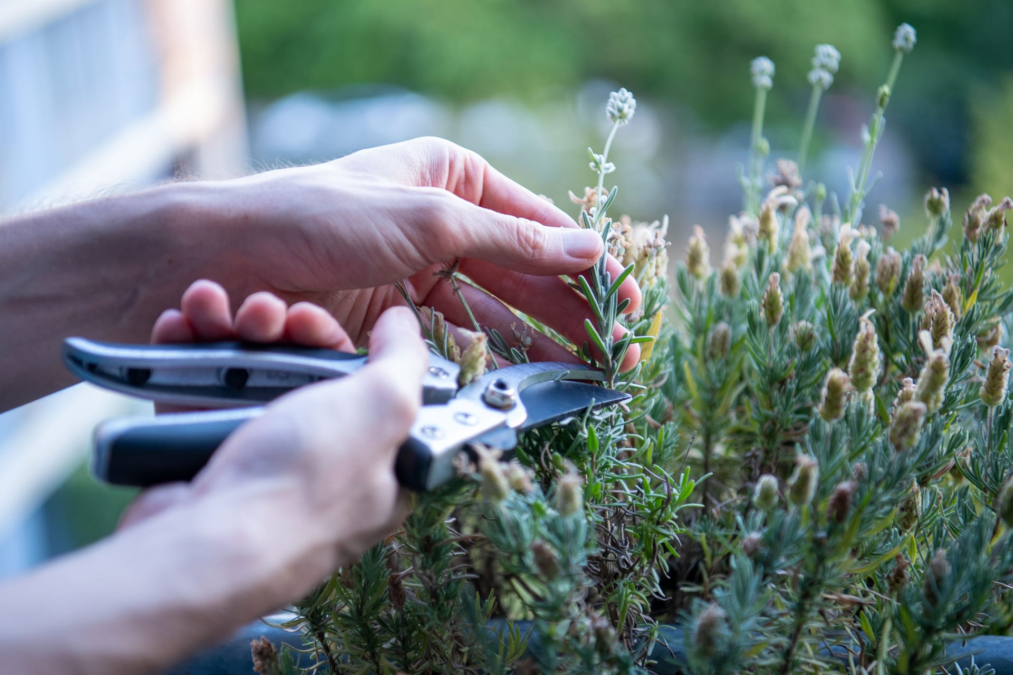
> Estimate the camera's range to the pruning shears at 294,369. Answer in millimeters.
About 409 mm
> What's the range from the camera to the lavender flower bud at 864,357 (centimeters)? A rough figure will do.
About 38 cm
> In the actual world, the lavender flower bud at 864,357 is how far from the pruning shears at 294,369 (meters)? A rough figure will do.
About 0.21 m
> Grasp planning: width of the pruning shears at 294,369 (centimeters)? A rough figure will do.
About 6 cm
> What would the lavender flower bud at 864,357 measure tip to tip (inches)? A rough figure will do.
About 1 in
